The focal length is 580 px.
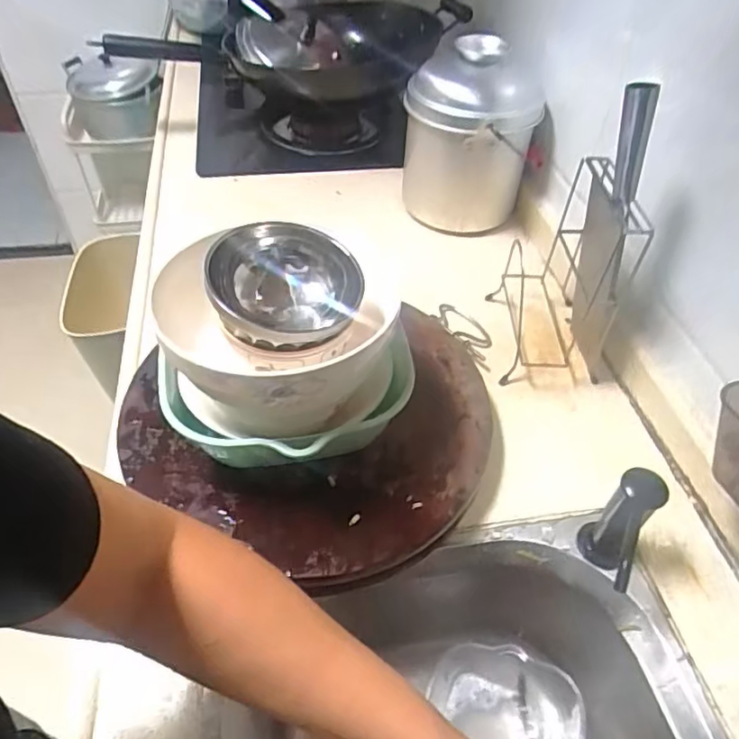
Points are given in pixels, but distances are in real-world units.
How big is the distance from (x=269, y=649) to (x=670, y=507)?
17.19 inches

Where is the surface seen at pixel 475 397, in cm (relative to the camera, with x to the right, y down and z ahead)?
(11.3, 3.0, 62.0)

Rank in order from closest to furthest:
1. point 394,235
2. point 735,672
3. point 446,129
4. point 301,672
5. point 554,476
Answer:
point 301,672, point 735,672, point 554,476, point 446,129, point 394,235

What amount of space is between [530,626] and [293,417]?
0.426 m

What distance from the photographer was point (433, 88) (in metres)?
0.809

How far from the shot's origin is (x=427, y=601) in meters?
0.587

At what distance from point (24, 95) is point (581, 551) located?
6.457 ft

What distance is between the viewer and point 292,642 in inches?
12.85

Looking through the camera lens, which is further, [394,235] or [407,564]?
[394,235]

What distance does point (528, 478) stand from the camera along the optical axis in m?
0.717

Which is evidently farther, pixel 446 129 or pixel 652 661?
pixel 446 129

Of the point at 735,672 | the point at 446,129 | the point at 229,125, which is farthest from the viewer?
the point at 229,125

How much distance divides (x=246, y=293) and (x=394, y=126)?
2.693 feet

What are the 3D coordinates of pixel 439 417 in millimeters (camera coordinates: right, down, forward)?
(72, 50, 599)

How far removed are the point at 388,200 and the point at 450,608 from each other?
654mm

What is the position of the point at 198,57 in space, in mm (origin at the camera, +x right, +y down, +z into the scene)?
(-294, -537, 998)

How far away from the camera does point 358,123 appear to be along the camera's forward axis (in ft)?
3.666

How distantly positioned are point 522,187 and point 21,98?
1.616 meters

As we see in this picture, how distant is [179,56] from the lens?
3.331ft

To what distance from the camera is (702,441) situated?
0.588 metres

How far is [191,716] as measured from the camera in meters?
0.439

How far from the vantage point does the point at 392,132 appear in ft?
3.825

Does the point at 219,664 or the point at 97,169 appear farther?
the point at 97,169
